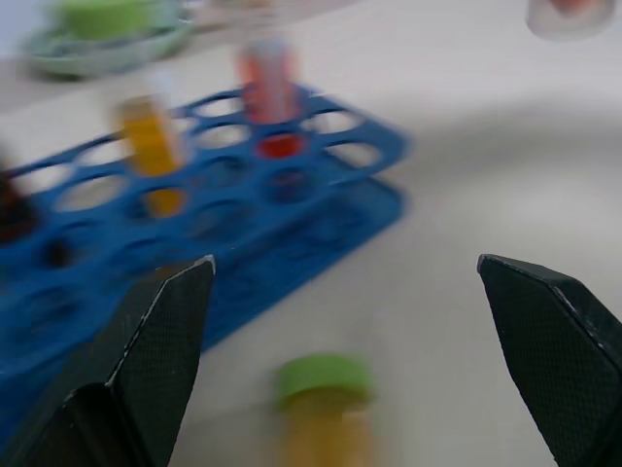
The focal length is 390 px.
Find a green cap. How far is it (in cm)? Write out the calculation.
Pixel: (325, 376)
Endpoints: (278, 378), (370, 375)
Apparent span = √((370 − 278)² + (378 − 375)²) = 92 px
Physical span ≈ 3.0 cm
Depth = focal length × physical span ÷ apparent span = 390 × 3.0 ÷ 92 = 12.7 cm
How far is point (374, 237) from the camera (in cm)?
20.1
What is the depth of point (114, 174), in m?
0.184
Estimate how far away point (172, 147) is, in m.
0.180
